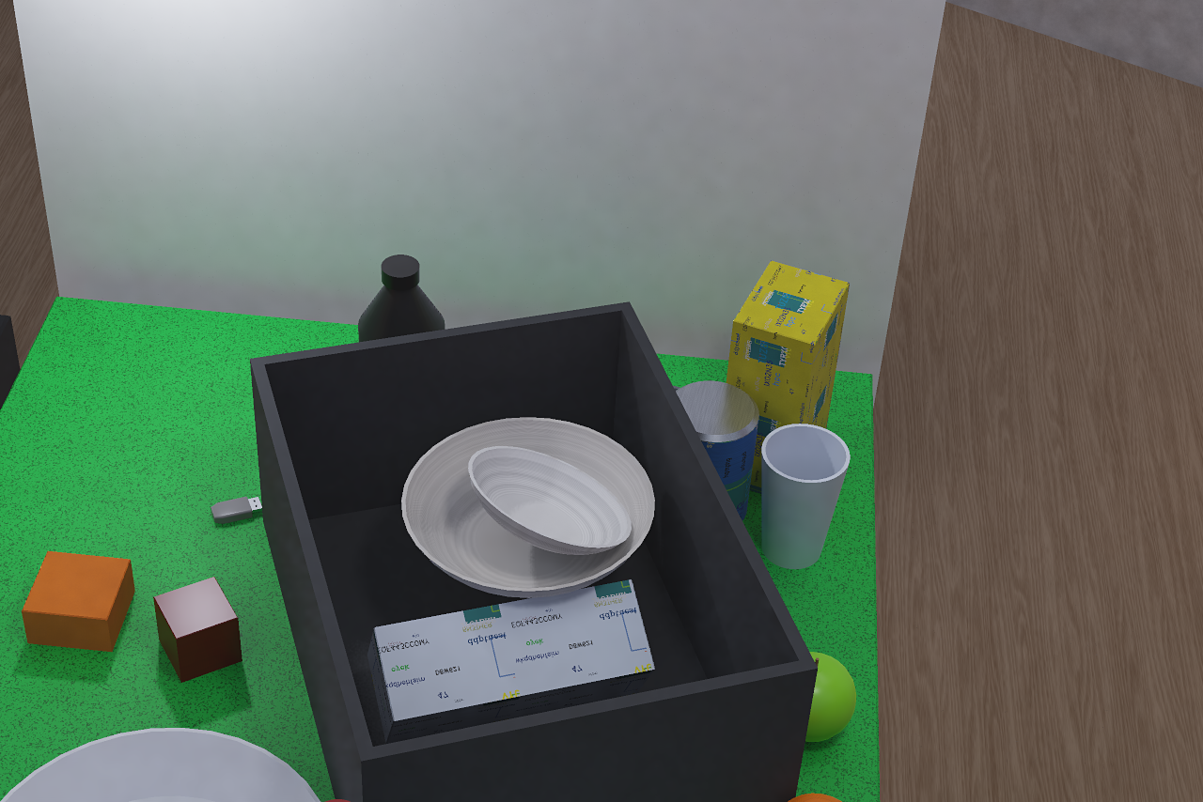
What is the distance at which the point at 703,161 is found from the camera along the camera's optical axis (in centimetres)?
172.4

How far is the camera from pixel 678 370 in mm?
1803

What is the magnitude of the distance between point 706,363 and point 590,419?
0.642ft

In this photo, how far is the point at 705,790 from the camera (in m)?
1.356

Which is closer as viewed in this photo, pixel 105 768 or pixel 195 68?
pixel 105 768

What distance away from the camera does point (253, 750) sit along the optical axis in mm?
1395

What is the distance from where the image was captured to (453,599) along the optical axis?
157.0 centimetres

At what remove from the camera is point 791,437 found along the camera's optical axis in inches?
62.90

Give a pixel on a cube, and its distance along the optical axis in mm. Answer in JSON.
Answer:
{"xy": [197, 629], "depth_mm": 1473}

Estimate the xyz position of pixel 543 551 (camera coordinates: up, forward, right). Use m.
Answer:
(-0.113, 1.512, -0.043)

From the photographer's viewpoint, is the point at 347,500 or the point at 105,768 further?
the point at 347,500

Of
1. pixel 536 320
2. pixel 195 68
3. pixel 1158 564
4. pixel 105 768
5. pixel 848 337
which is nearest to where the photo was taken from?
pixel 105 768

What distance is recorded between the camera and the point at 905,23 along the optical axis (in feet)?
5.324

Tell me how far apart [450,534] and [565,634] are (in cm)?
13.1

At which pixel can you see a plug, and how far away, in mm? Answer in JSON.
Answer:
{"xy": [235, 509], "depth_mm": 1626}

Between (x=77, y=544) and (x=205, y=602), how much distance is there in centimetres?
16.6

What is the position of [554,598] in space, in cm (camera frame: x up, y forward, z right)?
(-14.2, 145.4, -3.4)

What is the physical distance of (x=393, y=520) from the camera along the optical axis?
1.634m

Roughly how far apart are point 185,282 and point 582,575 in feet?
1.887
